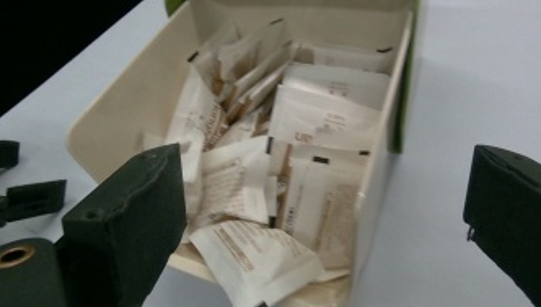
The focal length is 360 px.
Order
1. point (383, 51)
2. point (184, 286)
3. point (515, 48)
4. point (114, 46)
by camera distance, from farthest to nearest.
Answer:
point (114, 46)
point (515, 48)
point (184, 286)
point (383, 51)

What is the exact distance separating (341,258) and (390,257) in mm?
47

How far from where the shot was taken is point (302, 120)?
7.47 inches

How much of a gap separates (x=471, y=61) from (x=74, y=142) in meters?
0.305

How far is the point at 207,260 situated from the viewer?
6.60 inches

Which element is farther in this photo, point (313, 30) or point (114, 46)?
point (114, 46)

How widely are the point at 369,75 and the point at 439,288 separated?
0.127 m

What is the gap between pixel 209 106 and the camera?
0.219 meters

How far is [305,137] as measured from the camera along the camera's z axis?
0.190 metres

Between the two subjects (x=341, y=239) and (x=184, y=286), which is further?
(x=184, y=286)

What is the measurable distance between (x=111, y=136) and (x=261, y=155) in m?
0.077

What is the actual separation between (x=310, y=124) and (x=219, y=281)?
89 millimetres

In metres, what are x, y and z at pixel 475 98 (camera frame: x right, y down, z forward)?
(0.164, -0.044, 0.270)

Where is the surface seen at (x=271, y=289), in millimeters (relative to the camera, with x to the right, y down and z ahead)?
(1, 57, 152)

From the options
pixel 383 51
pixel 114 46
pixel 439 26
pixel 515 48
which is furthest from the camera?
pixel 114 46

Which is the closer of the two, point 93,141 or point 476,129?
point 93,141

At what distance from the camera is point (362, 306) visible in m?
0.197

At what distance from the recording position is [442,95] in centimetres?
27.8

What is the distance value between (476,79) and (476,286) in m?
0.174

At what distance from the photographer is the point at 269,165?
184mm

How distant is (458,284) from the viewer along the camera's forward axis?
0.192 metres

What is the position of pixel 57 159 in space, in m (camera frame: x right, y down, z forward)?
(-0.187, 0.005, 0.327)

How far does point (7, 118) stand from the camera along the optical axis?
38.2cm
